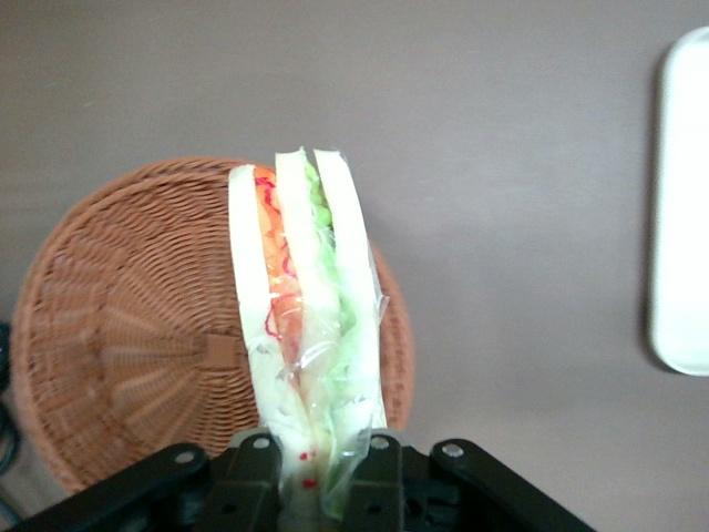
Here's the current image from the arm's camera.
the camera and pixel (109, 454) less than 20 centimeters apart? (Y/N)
N
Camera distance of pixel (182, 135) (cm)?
35.4 centimeters
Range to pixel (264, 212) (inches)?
6.0 inches
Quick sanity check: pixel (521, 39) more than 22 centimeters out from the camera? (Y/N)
Y
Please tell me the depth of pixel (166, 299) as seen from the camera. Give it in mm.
347 millimeters
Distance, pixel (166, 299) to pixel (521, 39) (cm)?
35.3 centimeters
